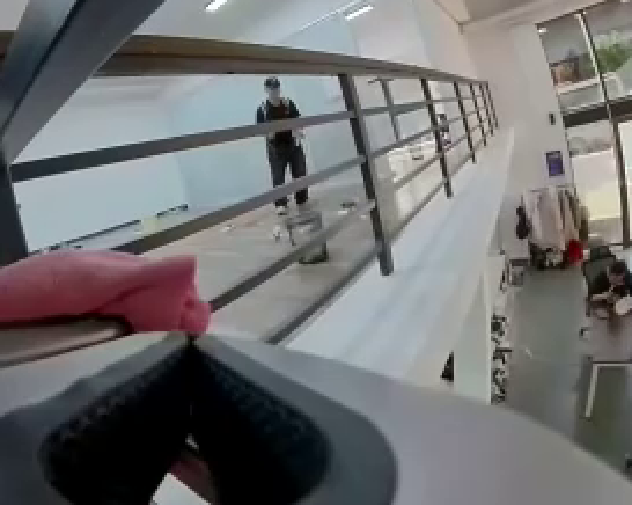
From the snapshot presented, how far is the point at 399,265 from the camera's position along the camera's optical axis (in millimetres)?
1602

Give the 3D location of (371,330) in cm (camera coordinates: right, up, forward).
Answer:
(17.4, -23.9, 115.2)

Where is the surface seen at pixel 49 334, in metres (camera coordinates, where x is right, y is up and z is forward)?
(-0.114, -0.044, 0.129)

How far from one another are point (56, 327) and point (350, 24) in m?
5.025

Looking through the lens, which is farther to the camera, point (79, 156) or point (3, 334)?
point (79, 156)

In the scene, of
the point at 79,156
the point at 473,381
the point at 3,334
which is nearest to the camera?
the point at 3,334

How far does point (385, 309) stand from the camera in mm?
1263

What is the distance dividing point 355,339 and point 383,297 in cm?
27.7

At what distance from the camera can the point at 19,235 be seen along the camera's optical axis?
0.281m

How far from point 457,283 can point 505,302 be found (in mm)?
3348

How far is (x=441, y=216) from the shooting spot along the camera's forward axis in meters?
2.146

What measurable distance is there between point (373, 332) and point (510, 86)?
6.488 metres

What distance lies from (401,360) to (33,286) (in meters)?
0.957

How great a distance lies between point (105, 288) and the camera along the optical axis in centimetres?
14.4

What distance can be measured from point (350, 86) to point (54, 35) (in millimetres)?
1312

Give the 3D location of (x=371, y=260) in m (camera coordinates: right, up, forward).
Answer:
(0.203, -0.031, 1.355)

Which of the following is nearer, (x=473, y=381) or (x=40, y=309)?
(x=40, y=309)

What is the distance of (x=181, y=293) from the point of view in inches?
6.27

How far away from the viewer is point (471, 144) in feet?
10.969

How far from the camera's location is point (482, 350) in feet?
8.417

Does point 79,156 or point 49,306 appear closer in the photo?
point 49,306

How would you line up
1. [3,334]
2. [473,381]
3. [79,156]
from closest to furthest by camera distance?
[3,334]
[79,156]
[473,381]

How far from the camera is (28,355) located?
0.116m
